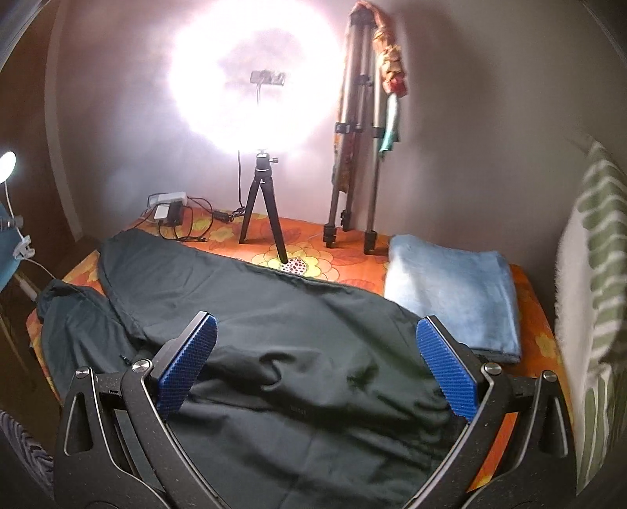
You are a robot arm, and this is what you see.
**Need the closer of point <153, 346> and point <452, 248> to the camera.
(a) point <452, 248>
(b) point <153, 346>**
b

**From the camera, how far is point <325, 396>?
(a) 33.1 cm
(b) 22.8 cm
(c) 47.9 cm
(d) 15.8 cm**
b

**Point <139, 82> further away than point <406, 275>?
(a) Yes
(b) No**
a

